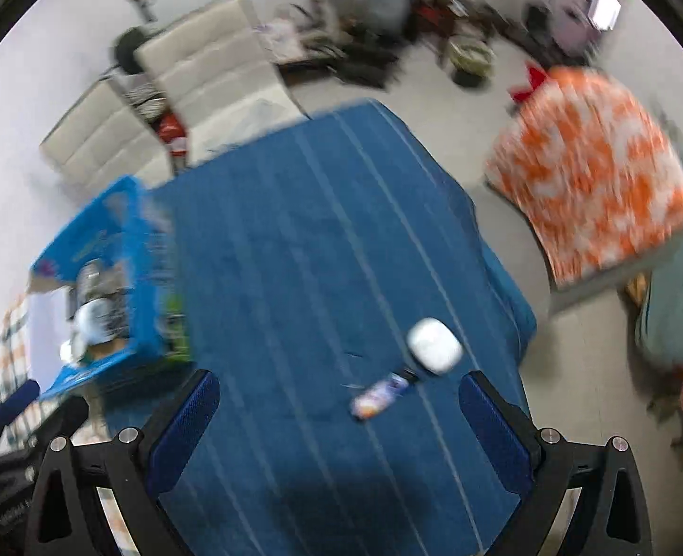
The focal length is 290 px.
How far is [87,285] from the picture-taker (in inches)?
11.94

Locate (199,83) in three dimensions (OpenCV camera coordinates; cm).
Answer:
(-47.3, -66.2, 73.0)

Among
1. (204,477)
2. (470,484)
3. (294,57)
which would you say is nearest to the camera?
(470,484)

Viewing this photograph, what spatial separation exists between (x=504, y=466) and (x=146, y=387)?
39.8 centimetres

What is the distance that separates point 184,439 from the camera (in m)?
0.074

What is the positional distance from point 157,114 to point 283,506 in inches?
65.52

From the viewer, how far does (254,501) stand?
24.8 centimetres

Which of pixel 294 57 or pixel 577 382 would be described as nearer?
pixel 577 382

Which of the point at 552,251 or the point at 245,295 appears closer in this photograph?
the point at 245,295

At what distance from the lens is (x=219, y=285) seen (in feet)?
1.073

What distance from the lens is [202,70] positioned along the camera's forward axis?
2.287 feet

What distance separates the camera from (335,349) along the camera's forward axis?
291 mm

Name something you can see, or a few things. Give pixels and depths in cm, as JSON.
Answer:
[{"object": "small printed tube", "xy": [377, 397], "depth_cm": 26.5}, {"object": "cloth", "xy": [303, 275], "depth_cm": 31.7}, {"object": "white case", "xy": [434, 345], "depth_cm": 26.1}, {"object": "box", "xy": [136, 270], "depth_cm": 24.3}]

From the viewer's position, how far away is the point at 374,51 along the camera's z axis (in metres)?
1.131

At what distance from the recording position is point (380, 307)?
11.68 inches

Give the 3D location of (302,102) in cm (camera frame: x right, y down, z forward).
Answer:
(-20.6, -96.2, 137.1)

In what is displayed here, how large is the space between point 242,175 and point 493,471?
47.9 cm

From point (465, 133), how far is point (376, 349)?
1.310 meters
